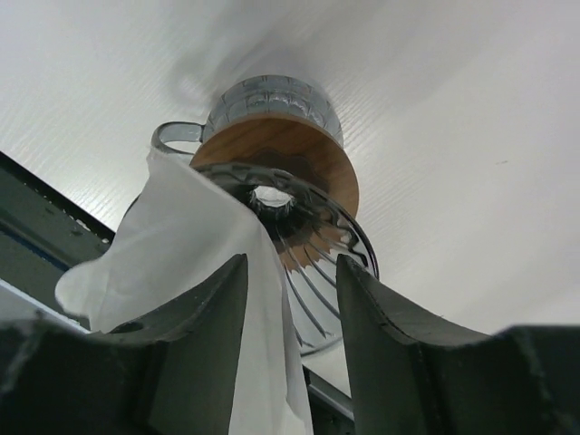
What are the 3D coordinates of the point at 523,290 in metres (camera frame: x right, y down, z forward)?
(0.258, 0.079, 0.395)

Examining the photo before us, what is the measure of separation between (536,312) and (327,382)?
272 millimetres

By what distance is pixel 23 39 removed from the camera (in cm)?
25.4

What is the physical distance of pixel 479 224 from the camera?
34.7 cm

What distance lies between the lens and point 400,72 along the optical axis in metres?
0.272

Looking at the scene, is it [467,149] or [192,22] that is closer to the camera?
[192,22]

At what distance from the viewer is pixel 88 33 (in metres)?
0.252

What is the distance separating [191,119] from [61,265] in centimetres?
21.0

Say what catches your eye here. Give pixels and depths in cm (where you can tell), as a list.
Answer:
- coffee filter [172, 263]
- wooden collar [290, 154]: 19.0 cm
- glass dripper [317, 254]

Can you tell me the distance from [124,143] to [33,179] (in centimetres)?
9.4

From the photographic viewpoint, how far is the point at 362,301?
95mm

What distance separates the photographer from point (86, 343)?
0.135 feet

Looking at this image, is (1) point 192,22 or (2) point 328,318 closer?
(2) point 328,318

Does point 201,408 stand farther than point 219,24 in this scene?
No

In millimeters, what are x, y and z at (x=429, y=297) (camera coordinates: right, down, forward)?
(151, 87, 396)

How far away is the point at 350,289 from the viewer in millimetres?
114

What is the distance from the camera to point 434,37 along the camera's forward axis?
26.0cm
